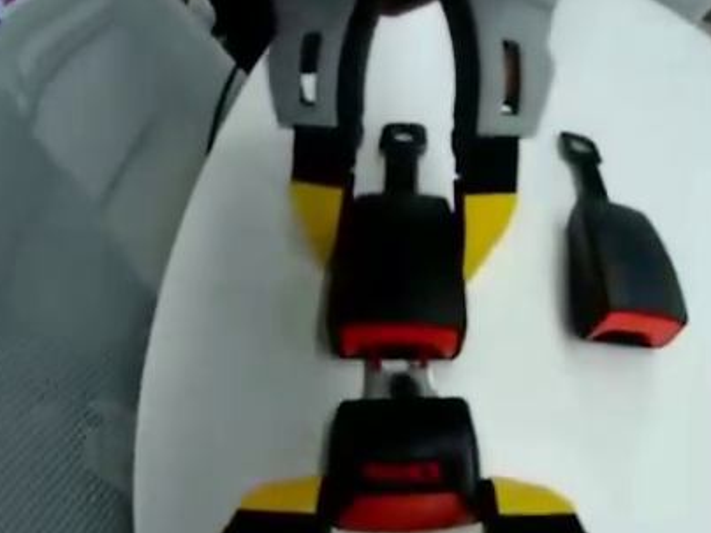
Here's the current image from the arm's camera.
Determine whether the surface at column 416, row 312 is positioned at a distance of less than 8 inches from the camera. yes
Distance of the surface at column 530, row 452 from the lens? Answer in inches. 4.6 inches
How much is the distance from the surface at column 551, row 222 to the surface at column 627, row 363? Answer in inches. 3.3 inches
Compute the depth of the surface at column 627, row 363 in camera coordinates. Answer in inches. 5.2 inches
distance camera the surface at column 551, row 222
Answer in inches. 7.1 inches
